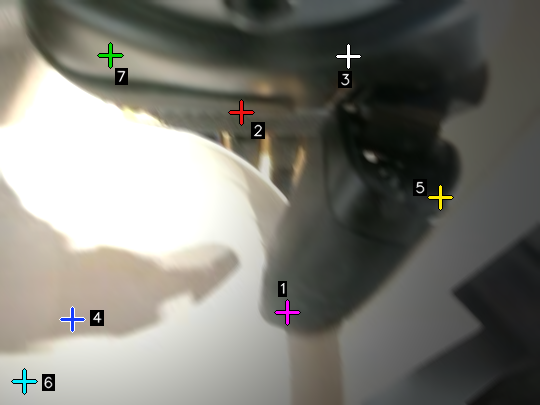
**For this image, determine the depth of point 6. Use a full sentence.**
The scene depth at point 6 is 0.098 meters.

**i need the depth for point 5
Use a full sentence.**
The depth of point 5 is 0.044 meters.

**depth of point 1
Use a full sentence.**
Looking through the camera, point 1 is about 0.120 meters away.

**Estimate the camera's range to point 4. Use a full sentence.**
Point 4 appears at a camera distance of 0.122 meters.

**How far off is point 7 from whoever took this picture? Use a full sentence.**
The camera sees point 7 at a depth of 0.046 meters.

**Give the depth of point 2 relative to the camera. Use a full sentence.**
The z-distance from the camera to point 2 is 0.053 meters.

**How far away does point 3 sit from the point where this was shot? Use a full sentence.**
Looking through the camera, point 3 is about 0.041 meters away.

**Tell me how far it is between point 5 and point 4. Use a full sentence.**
As the crow flies, point 5 to point 4 is 0.157 meters.

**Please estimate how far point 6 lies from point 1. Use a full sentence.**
The estimated distance from point 1 to point 6 is 0.107 meters.

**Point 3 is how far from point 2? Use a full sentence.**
Point 2 and point 3 sit about 0.023 meters from each other.

